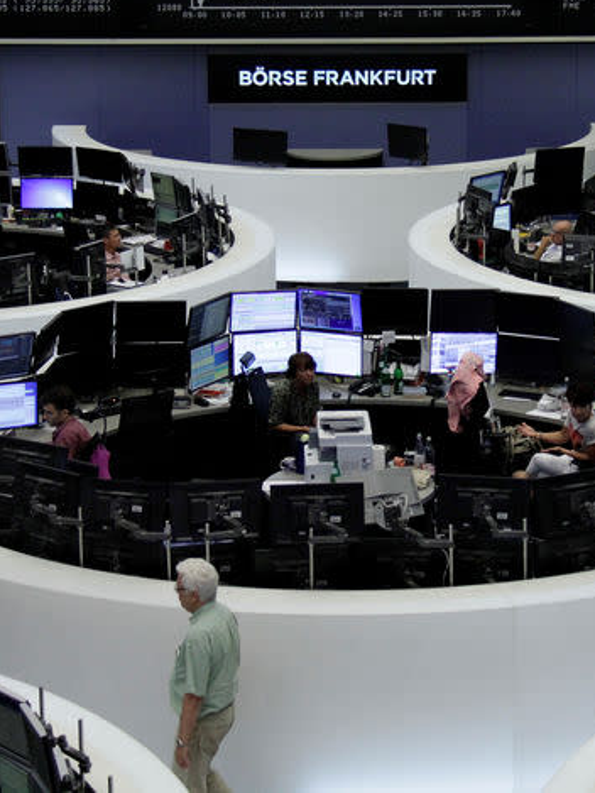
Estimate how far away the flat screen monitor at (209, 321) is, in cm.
1100.0
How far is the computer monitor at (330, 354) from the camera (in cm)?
1128.1
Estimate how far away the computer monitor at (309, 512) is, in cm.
781.2
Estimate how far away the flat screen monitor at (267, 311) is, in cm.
1129.7
